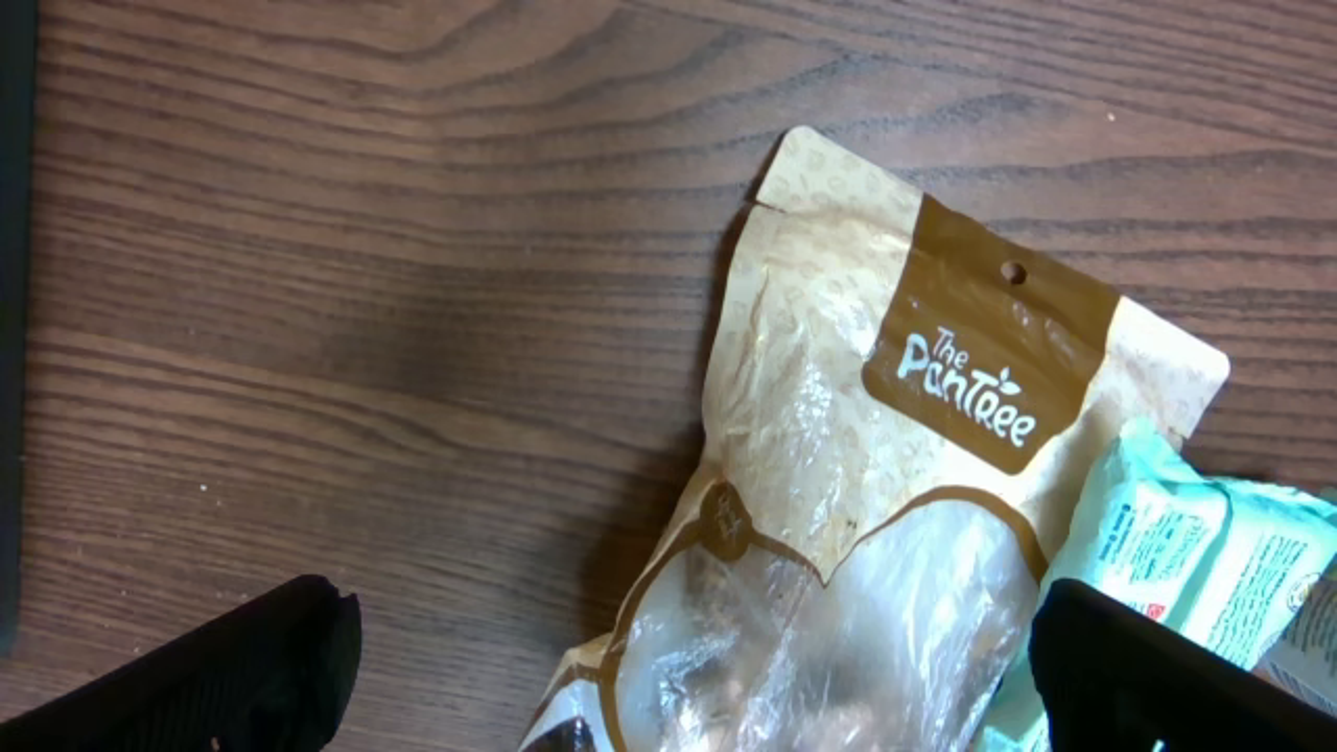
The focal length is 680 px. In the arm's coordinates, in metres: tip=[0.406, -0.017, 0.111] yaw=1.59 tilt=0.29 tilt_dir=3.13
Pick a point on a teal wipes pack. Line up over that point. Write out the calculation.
Teal wipes pack: pixel (1204, 550)
Where the gripper would land: (665, 424)
Error right in the picture ≈ 0.147 m
Error up in the picture ≈ -0.025 m
Picture right, in the arm's axes = (cos(yaw), sin(yaw)) = (cos(1.59), sin(1.59)) = (-0.019, 1.000)
Picture up, in the arm's axes = (-sin(yaw), cos(yaw)) = (-1.000, -0.019)
Move = error right × picture right + error up × picture up = 0.147 × (-0.019, 1.000) + (-0.025) × (-1.000, -0.019) = (0.022, 0.147) m
Goal = tip + move = (0.406, -0.017) + (0.022, 0.147) = (0.428, 0.130) m
Distance to move = √(0.022² + 0.147²) = 0.149 m
Lined up before the move (within 0.02 m)? 0.149 ≥ 0.02, so no
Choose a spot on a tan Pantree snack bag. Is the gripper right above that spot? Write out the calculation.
Tan Pantree snack bag: pixel (934, 368)
Where the gripper would land: (665, 424)
Error right in the picture ≈ 0.072 m
Error up in the picture ≈ 0.023 m
Picture right, in the arm's axes = (cos(yaw), sin(yaw)) = (cos(1.59), sin(1.59)) = (-0.019, 1.000)
Picture up, in the arm's axes = (-sin(yaw), cos(yaw)) = (-1.000, -0.019)
Move = error right × picture right + error up × picture up = 0.072 × (-0.019, 1.000) + 0.023 × (-1.000, -0.019) = (-0.024, 0.072) m
Goal = tip + move = (0.406, -0.017) + (-0.024, 0.072) = (0.382, 0.055) m
Distance to move = √((-0.024)² + 0.072²) = 0.076 m
Lined up (within 0.02 m)? 0.076 ≥ 0.02, so no
